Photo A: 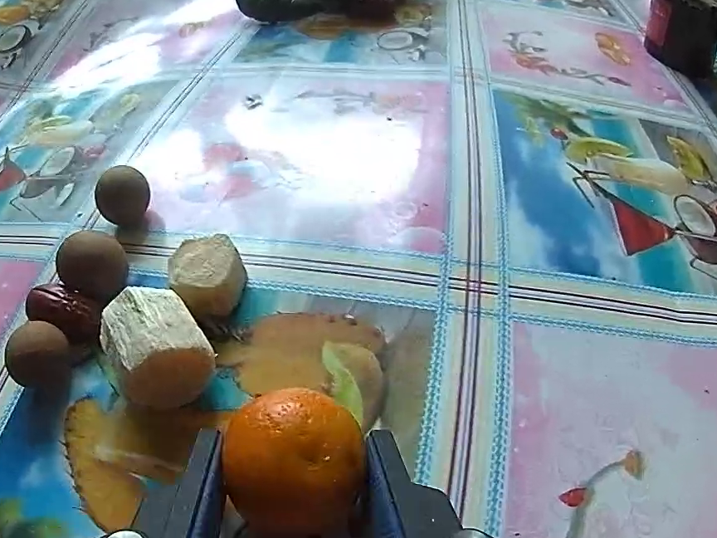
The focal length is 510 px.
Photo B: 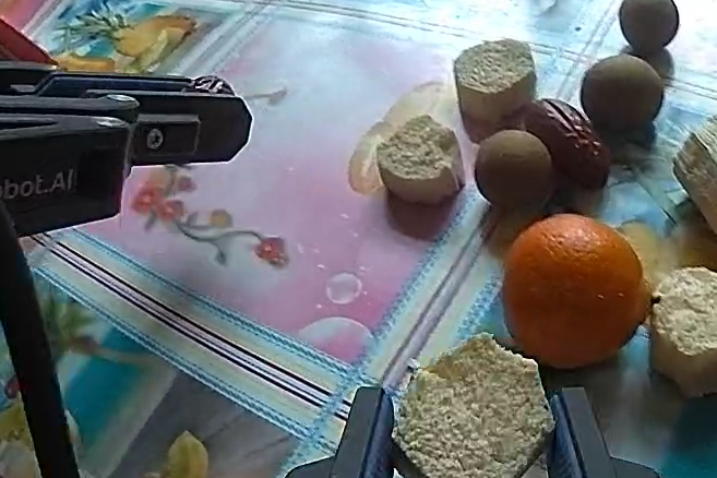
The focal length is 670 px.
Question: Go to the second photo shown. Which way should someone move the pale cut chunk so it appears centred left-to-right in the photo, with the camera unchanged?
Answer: left

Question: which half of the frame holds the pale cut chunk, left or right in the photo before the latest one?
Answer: left

